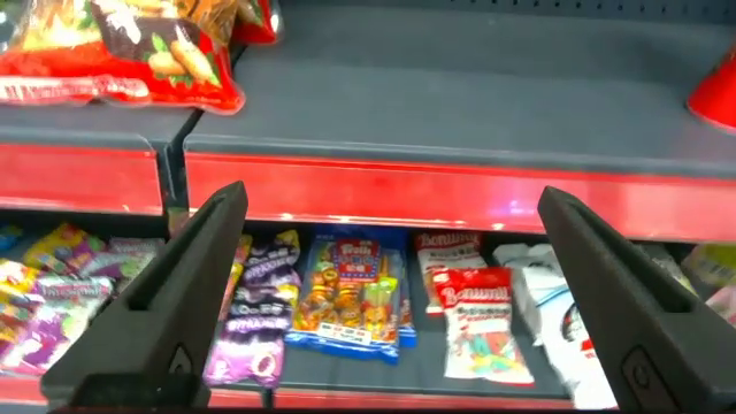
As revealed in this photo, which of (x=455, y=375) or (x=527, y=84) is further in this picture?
(x=455, y=375)

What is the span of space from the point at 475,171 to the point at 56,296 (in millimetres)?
673

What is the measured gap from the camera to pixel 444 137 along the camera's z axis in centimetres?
24.0

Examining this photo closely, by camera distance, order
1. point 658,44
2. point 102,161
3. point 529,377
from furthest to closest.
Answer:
point 529,377
point 658,44
point 102,161

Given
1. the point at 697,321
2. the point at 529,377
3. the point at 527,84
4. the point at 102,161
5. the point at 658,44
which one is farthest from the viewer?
the point at 529,377

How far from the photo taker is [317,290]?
1.851 feet

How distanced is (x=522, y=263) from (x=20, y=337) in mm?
802

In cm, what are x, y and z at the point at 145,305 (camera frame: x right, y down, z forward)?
(-4.7, 2.0, 8.0)

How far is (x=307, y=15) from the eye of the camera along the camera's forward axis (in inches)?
15.75

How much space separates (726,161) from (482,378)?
0.38 metres

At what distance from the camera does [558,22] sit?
0.42 metres

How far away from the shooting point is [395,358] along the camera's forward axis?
0.51 metres

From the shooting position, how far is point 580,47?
37.4cm

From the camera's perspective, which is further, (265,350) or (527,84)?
(265,350)

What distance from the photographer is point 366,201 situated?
0.22m

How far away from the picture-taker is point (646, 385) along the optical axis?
0.247 ft

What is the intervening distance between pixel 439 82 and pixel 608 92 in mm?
141

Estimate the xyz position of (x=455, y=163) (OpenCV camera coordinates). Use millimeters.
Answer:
(54, -28, 221)

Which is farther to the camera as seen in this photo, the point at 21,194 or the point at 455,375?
the point at 455,375

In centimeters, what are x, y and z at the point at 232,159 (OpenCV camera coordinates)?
(-7.7, -3.1, 21.8)

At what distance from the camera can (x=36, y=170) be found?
0.22 metres

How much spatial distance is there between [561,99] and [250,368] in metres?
0.48

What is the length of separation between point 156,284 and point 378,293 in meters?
0.50
